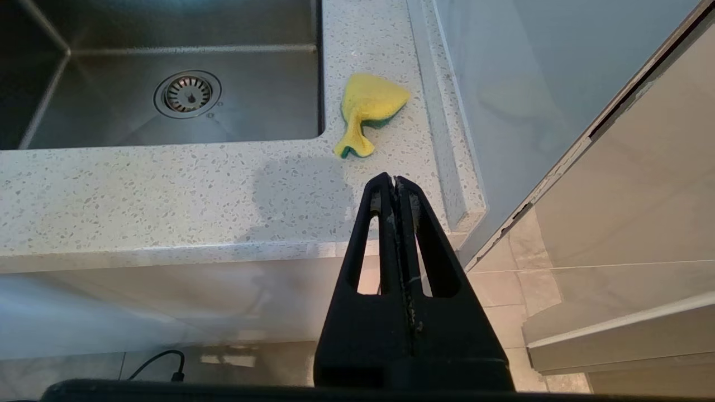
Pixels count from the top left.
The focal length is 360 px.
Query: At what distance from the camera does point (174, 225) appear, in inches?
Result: 12 in, roughly.
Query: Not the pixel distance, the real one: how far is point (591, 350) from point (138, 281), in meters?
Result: Roughly 0.72 m.
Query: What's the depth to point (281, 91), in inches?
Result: I'd estimate 26 in.
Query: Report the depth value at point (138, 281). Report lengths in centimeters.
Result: That's 35 cm.
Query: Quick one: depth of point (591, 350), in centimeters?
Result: Its depth is about 64 cm.
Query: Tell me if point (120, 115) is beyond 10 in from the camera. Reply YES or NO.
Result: YES
